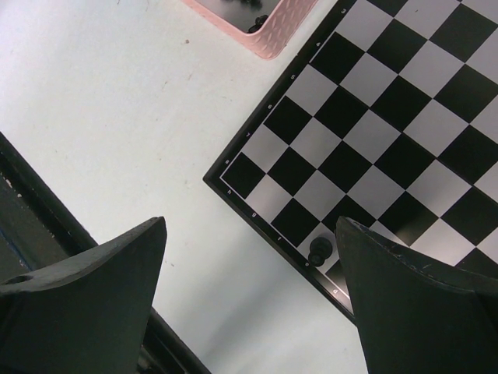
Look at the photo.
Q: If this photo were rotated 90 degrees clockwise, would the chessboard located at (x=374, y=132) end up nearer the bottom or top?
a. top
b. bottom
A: b
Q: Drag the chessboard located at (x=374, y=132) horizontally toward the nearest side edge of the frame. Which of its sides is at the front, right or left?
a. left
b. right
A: b
